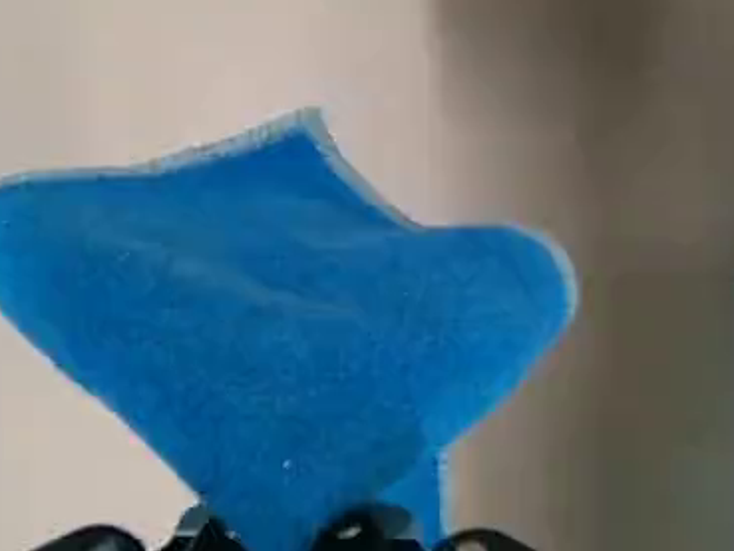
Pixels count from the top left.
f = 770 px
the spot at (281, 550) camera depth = 4.7 inches
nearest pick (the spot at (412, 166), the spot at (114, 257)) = the spot at (114, 257)
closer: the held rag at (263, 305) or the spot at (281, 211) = the held rag at (263, 305)
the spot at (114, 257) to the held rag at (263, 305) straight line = 1.5 inches
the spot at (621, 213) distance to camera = 16.1 inches
